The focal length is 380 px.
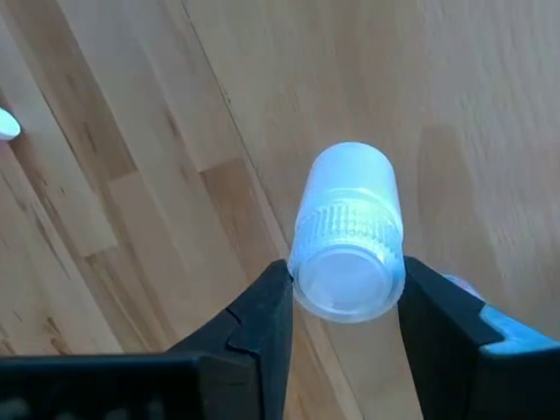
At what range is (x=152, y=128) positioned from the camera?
0.303 metres

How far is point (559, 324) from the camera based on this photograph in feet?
0.526

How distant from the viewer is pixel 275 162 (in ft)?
0.992

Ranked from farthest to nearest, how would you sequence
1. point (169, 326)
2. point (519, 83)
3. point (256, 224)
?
point (169, 326) → point (256, 224) → point (519, 83)

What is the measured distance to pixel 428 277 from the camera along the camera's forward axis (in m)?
0.089

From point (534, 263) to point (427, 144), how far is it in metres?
0.072

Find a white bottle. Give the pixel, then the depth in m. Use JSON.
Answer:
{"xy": [348, 235], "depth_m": 0.090}

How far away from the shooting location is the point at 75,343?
0.352 m

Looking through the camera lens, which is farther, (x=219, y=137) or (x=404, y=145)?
(x=219, y=137)

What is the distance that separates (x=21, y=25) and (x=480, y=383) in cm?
36.4

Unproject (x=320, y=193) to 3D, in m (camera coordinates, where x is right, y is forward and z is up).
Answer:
(0.012, 0.111, 0.005)

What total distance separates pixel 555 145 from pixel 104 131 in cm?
30.0

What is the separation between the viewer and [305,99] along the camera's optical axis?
0.950ft

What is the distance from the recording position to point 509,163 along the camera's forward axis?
14.6 centimetres

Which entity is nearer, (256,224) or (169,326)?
(256,224)

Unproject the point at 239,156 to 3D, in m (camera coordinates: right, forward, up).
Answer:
(-0.031, 0.303, 0.042)

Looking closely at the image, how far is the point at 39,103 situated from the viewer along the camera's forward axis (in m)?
0.305

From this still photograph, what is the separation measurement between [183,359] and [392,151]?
0.433 feet
